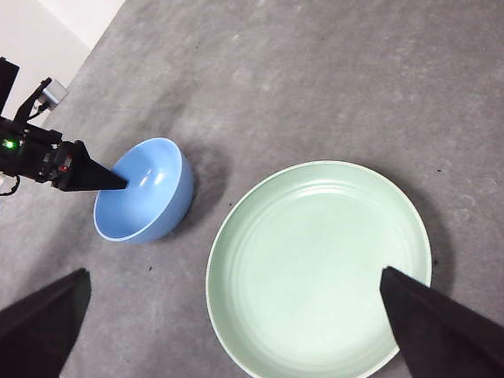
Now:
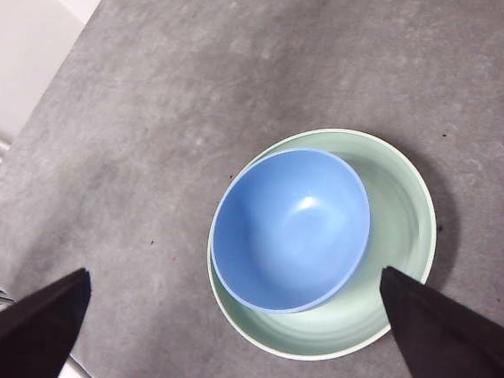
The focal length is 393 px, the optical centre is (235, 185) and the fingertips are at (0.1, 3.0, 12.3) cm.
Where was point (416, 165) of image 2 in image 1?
[411, 199]
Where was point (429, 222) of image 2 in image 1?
[424, 256]
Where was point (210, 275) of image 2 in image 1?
[208, 302]
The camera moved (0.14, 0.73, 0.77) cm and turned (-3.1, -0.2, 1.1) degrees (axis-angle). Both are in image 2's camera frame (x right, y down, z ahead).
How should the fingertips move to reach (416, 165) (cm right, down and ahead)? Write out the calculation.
In image 1: (411, 199)
Lens distortion: small
With the camera's turn undone = (411, 199) rotated by (3.1, 0.2, -1.1) degrees = (413, 174)
Shift in y = 174 - 165 = 9 px, too small to triangulate
Depth ≈ 33.4 cm
Right of the camera ≈ 15.2 cm
Down from the camera ≈ -1.6 cm
From the fingertips = (right, down, depth) - fingertips = (15.2, -1.6, 33.4) - (0.1, 3.0, 12.3) = (15.1, -4.6, 21.1) cm
Between the fingers? no
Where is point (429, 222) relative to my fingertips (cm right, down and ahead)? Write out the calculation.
In image 1: (424, 256)
Lens distortion: small
With the camera's turn undone = (424, 256) rotated by (3.1, 0.2, -1.1) degrees = (425, 231)
Shift in y = 231 - 222 = 9 px, too small to triangulate
Depth ≈ 28.6 cm
Right of the camera = (x - centre x) × depth / focal length = (429 - 235) × 28.6 / 393 = 14.1 cm
Down from the camera = (y - centre y) × depth / focal length = (222 - 185) × 28.6 / 393 = 2.7 cm
From the fingertips = (right, down, depth) - fingertips = (14.1, 2.7, 28.6) - (0.1, 3.0, 12.3) = (14.0, -0.3, 16.3) cm
Between the fingers? no
